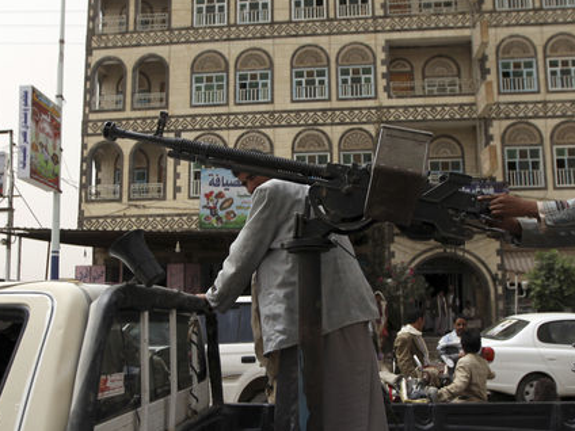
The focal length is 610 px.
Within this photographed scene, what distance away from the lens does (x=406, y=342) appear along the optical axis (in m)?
8.03

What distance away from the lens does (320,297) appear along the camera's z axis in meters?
2.27

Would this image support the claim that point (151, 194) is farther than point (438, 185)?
Yes

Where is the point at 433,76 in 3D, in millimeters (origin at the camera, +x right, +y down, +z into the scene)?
(6130, -5841, 25418)

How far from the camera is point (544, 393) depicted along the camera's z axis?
29.7 feet

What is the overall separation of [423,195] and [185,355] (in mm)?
1209

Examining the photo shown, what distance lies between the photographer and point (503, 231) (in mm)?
2559

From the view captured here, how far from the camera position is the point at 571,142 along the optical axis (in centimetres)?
2339

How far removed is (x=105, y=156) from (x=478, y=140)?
15.7 metres

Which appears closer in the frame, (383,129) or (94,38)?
(383,129)

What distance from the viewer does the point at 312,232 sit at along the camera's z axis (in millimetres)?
2306

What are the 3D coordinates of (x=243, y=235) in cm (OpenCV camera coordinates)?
(-18, 8, 253)

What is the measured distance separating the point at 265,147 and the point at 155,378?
22.5 meters

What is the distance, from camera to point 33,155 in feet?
48.2

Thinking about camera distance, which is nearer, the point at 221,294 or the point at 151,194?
the point at 221,294

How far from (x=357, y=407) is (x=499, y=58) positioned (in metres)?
24.0

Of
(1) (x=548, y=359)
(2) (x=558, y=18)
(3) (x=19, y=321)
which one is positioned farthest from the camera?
(2) (x=558, y=18)

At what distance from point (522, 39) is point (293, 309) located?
24473 millimetres

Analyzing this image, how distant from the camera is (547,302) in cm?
2034

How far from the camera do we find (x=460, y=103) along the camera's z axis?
24.2m

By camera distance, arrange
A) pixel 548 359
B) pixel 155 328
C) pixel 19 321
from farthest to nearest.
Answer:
pixel 548 359
pixel 155 328
pixel 19 321

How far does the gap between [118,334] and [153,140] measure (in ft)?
2.91

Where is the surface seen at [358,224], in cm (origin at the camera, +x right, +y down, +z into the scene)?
(27, 3, 230)
